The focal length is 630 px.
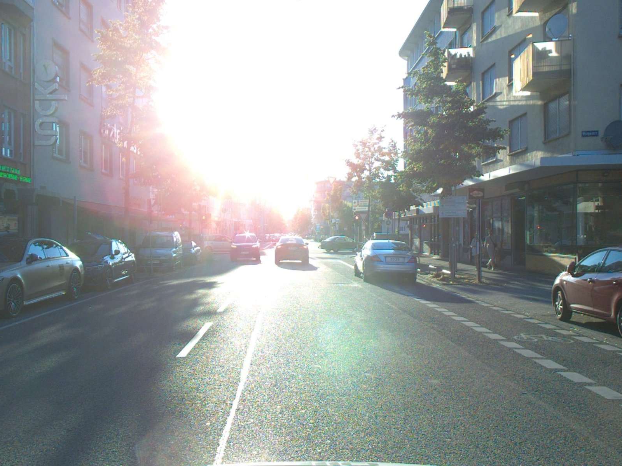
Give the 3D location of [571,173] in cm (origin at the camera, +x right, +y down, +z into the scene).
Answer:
(930, -203, 2265)

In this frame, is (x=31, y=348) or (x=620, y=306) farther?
(x=620, y=306)

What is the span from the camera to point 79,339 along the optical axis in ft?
30.3

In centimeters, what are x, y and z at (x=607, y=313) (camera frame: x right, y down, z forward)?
(502, 130, 1076)

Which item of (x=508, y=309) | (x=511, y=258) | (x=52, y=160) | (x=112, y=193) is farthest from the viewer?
(x=112, y=193)

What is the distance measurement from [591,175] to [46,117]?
2074 centimetres

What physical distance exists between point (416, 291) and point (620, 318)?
7.50m

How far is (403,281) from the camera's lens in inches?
861

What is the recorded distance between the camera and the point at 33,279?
42.0ft

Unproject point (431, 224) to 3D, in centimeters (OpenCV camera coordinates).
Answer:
(853, -56, 4480)

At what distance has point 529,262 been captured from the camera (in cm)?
2641

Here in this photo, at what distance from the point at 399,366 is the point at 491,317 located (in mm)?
5527

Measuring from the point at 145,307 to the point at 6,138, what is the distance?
1207 cm

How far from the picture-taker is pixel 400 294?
16.3m

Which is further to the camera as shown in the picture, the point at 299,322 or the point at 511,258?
the point at 511,258

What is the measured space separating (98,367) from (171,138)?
18.8m

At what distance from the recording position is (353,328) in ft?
33.0

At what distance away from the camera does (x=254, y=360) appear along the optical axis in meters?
7.52

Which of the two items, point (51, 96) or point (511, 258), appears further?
point (511, 258)

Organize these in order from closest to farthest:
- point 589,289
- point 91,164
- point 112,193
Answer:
point 589,289 → point 91,164 → point 112,193

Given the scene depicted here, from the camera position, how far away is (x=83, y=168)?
96.5 feet

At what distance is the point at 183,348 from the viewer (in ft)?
27.5

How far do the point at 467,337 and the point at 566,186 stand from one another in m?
19.1
